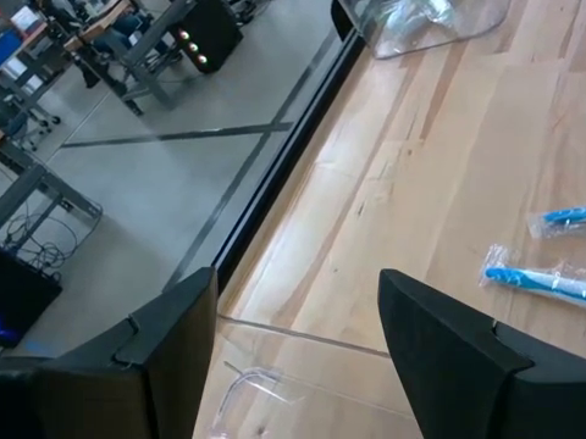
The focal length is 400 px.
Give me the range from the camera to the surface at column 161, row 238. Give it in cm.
227.6 cm from the camera.
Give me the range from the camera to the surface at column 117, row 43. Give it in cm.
299.2 cm from the camera.
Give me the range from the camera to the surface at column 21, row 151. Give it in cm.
259.9 cm from the camera.
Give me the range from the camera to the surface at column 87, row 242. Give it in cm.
277.7 cm from the camera.
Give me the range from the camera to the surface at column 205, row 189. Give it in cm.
233.7 cm from the camera.
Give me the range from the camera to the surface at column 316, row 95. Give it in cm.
50.4 cm from the camera.
